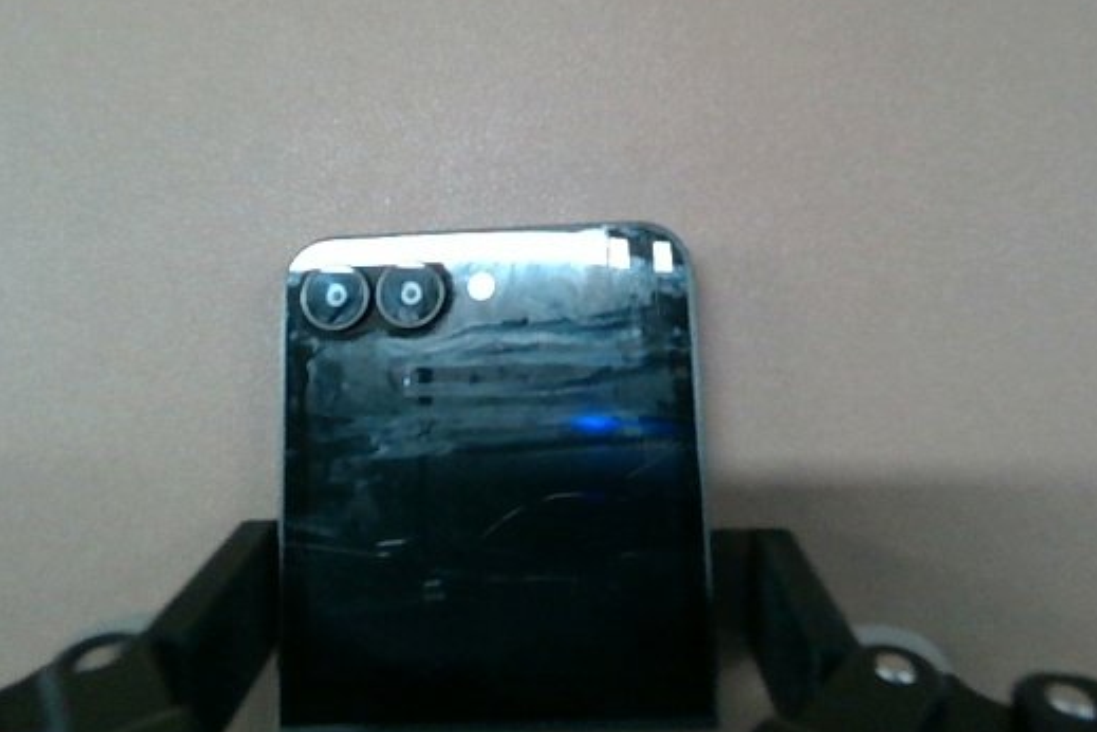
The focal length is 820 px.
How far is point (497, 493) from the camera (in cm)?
13.7
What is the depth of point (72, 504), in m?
0.156
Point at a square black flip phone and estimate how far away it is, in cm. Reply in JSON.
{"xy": [493, 527], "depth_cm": 13.6}
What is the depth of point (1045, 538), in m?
0.145
